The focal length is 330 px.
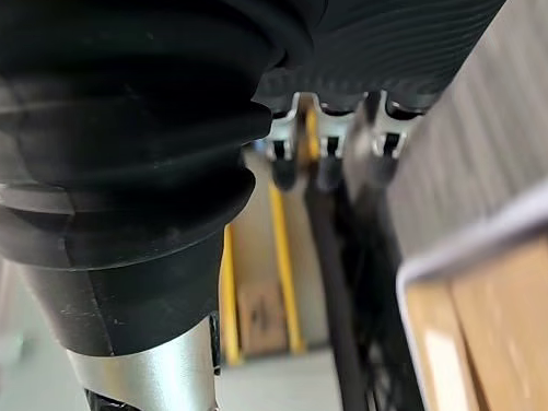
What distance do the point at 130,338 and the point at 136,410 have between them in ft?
0.063

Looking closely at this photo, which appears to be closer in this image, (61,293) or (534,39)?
(61,293)

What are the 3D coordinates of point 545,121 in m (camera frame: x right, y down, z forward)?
(0.582, -0.179, 0.695)

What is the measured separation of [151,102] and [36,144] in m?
0.016

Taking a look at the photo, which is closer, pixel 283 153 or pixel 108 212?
pixel 108 212

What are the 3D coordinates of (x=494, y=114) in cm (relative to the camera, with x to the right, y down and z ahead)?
(55.4, -22.8, 82.0)

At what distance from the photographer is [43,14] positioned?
0.038 meters

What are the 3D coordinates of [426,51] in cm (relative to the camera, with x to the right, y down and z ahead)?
(3.2, -3.2, 6.9)

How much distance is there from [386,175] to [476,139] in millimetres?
912

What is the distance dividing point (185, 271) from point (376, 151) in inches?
4.09

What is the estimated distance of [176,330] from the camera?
2.60 inches

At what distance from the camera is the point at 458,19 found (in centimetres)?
6.2

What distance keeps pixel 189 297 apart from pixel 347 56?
5.9 cm

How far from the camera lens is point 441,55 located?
71 mm

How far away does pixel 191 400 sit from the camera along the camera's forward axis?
7.3 cm

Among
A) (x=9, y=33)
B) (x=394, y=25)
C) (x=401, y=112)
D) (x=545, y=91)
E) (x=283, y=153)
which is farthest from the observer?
(x=545, y=91)

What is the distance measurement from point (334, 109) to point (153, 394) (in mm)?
97

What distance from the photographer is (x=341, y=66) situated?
0.240ft

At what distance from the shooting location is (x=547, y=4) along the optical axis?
647 mm

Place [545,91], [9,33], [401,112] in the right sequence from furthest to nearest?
[545,91], [401,112], [9,33]

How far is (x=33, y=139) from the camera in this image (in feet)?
0.150

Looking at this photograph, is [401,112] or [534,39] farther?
[534,39]

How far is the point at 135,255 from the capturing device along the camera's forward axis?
5.2 cm
